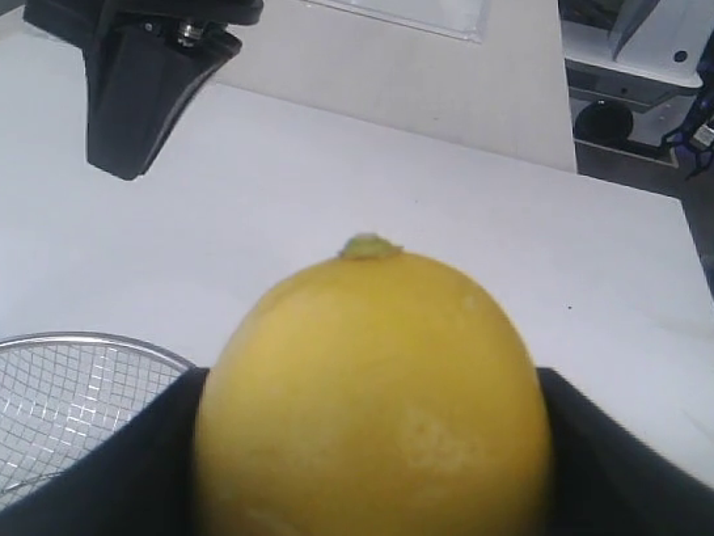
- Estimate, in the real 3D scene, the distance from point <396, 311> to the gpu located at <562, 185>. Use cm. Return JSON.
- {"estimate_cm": null}
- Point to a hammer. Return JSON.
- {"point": null}
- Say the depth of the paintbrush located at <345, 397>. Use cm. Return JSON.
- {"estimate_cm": null}
